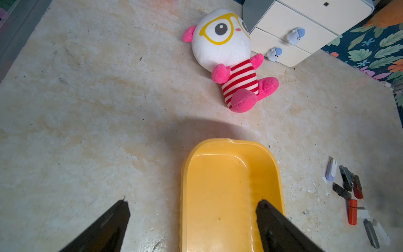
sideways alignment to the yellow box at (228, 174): right by 6.3cm
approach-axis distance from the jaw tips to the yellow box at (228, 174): 13.8cm
